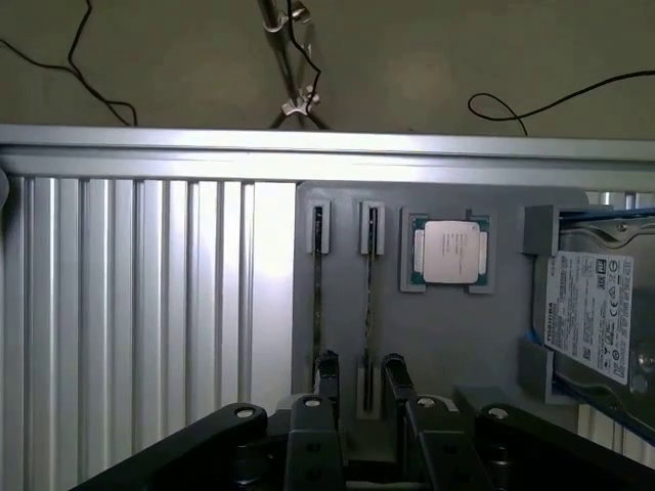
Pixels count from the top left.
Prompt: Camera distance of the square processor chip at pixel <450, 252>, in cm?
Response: Somewhere near 26.9 cm.

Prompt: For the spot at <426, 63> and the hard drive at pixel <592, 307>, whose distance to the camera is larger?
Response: The spot at <426, 63>.

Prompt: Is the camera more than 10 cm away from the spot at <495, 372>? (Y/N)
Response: Y

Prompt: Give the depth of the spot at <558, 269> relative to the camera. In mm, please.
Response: The spot at <558, 269> sits about 248 mm away.

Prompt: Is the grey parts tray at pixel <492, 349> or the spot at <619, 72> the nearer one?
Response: The grey parts tray at pixel <492, 349>, it seems.

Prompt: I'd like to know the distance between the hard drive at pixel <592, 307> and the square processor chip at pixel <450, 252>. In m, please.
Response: The distance is about 0.086 m.

